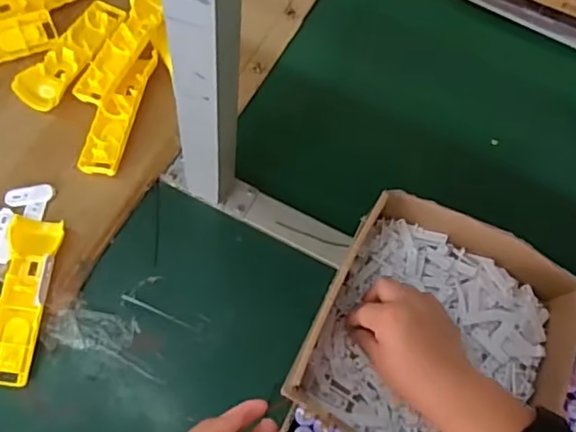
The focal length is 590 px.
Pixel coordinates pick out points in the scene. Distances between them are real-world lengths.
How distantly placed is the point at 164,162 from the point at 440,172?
0.462 meters

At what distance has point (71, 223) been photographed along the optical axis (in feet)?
2.030

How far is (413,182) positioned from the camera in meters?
0.953

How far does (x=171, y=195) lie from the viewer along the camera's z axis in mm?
651

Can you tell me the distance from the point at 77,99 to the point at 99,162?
8.7 centimetres

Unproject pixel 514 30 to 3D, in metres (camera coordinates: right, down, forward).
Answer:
(0.311, -0.254, 0.821)

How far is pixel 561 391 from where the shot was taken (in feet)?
1.526

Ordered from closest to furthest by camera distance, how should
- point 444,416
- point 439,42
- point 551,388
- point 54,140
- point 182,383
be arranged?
point 444,416, point 551,388, point 182,383, point 54,140, point 439,42

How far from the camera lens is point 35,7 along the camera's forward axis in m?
0.712

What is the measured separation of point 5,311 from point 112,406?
0.457 ft

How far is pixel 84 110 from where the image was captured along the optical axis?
2.183ft

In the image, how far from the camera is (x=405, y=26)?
2.873 feet

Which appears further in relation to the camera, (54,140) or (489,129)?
(489,129)

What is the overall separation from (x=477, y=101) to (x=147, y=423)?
63.7 cm

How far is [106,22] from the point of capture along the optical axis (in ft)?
2.361

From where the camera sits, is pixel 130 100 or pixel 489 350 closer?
pixel 489 350

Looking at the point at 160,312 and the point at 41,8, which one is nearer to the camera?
the point at 160,312

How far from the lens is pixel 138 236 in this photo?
630mm

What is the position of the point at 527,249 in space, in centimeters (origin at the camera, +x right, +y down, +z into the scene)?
(20.2, 2.9, 49.9)

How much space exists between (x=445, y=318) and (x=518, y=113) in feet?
1.660

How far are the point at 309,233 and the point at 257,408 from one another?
10.52 inches

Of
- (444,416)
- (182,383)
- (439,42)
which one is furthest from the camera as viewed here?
(439,42)

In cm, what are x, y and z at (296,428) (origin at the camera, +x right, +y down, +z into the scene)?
(0.8, 18.1, 49.8)
